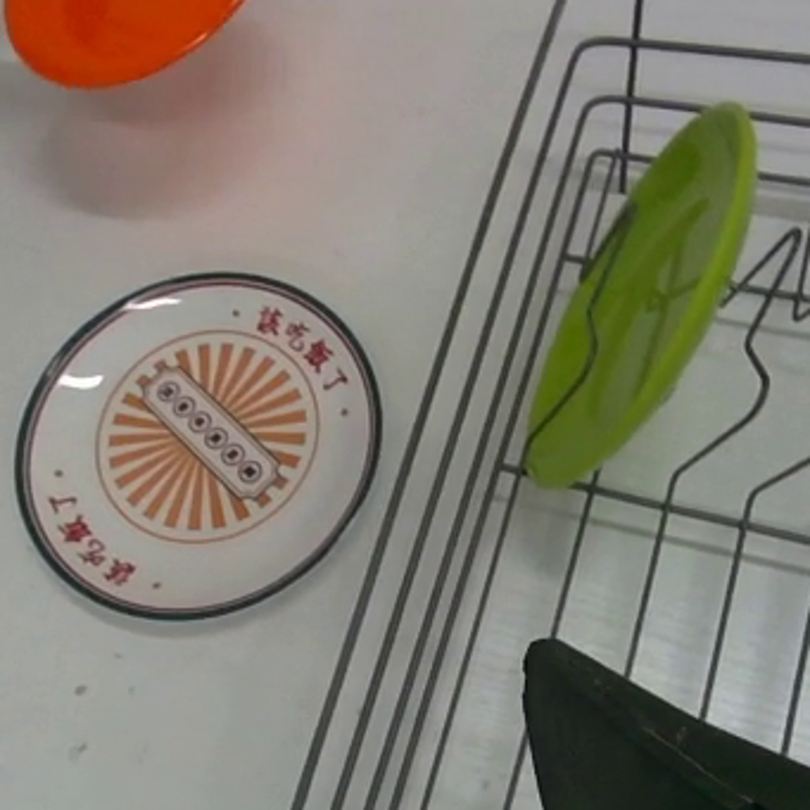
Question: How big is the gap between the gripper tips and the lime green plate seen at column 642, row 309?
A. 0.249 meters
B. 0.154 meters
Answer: A. 0.249 meters

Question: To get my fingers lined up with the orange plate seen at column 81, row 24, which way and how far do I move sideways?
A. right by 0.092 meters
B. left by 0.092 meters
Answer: B. left by 0.092 meters

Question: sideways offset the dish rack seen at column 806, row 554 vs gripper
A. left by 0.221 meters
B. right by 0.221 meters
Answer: B. right by 0.221 meters

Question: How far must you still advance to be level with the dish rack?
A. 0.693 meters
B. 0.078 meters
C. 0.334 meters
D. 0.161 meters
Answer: D. 0.161 meters

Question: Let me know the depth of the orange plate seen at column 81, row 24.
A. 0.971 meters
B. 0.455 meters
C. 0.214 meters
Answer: B. 0.455 meters

